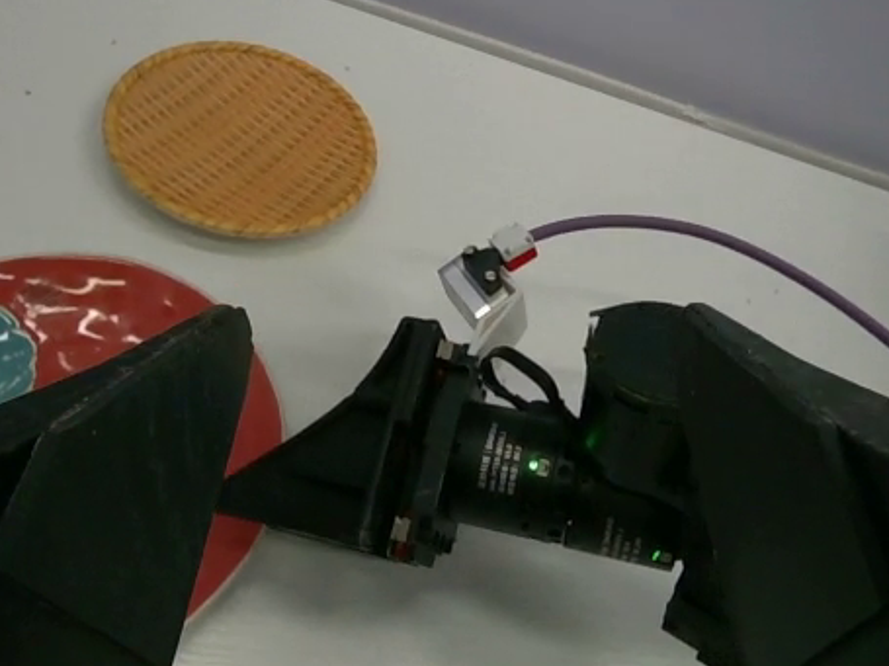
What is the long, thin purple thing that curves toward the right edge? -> It is a cable connected to a small device on the robot arm.
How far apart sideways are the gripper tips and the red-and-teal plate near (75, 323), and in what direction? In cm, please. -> Something like 21.1 cm to the left.
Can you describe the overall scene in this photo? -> A black robotic arm with a pointed gripper reaches across a white surface toward a red dish. A woven, tan-coloured item lies nearby, and a purple cable curves away to the right. Dark gripper fingers fill the lower left and right of the view.
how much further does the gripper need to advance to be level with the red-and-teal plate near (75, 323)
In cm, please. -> 13.4 cm or so.
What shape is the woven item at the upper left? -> Round, or slightly oval
